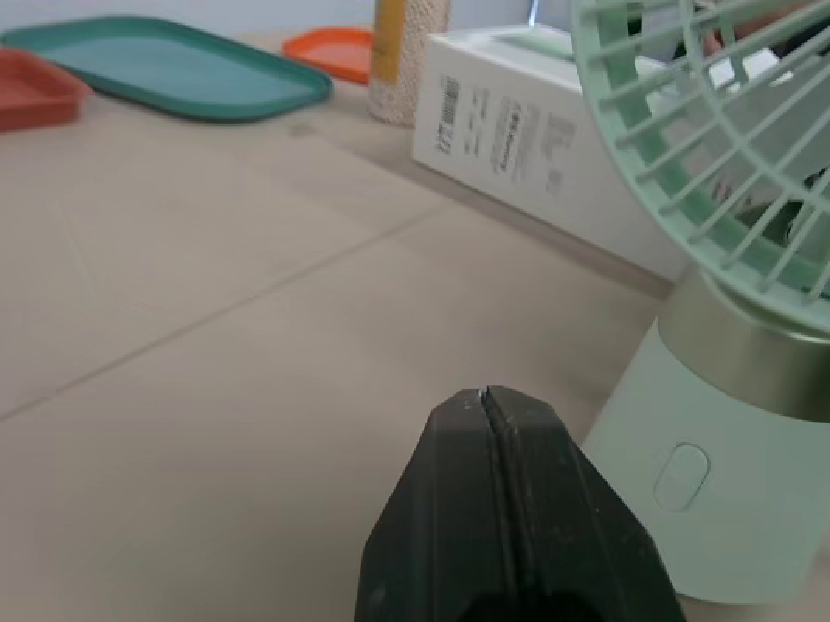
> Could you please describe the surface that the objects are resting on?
They are resting on a flat, plain beige surface with a thin seam running across it.
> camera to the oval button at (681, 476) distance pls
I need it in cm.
17.6
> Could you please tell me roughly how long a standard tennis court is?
A standard tennis court is about 23.8 metres (78 feet) long.
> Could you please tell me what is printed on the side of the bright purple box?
The box is actually white, and it has dark printed markings and labels on its side.
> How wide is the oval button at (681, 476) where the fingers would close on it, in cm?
1.1
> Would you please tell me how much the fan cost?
Sorry, I can't tell from a photo.
